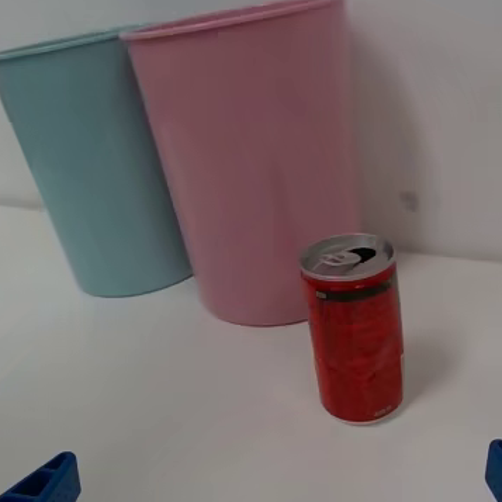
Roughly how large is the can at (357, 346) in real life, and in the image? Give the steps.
True size: about 11.0 cm
Opposite edges: (344, 235), (367, 420)
Size in the image = sqrt((367 - 344)^2 + (420 - 235)^2) = 186 px
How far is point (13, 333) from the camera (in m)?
0.50
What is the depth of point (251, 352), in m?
0.42
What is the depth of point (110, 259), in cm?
50.1
